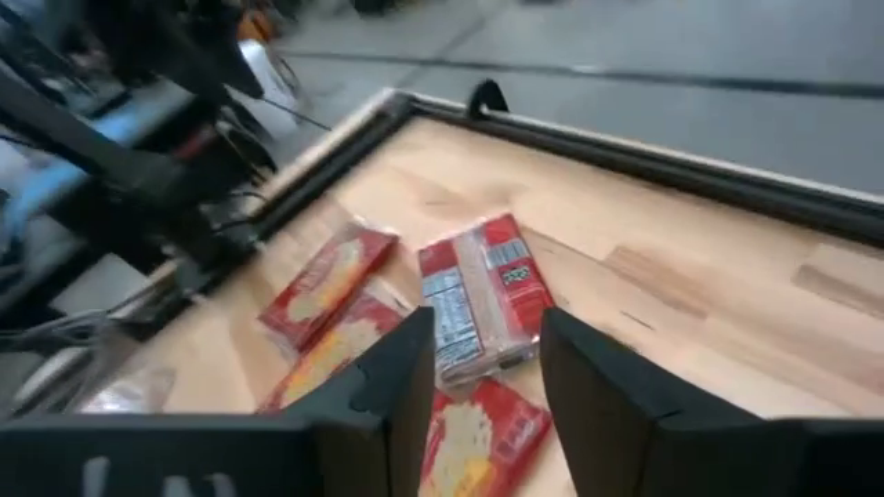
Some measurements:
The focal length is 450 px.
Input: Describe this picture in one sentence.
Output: A dark two-fingered gripper is held over a light wooden tabletop with several red packets lying on it, with blurry equipment and a grey floor in the background.
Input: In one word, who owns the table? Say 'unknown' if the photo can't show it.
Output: Unknown
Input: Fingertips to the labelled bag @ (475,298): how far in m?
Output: 0.271 meters
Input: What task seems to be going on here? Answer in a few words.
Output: Picking up packets with a gripper
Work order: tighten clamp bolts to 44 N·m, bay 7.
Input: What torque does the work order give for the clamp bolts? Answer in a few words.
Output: 44 N·m
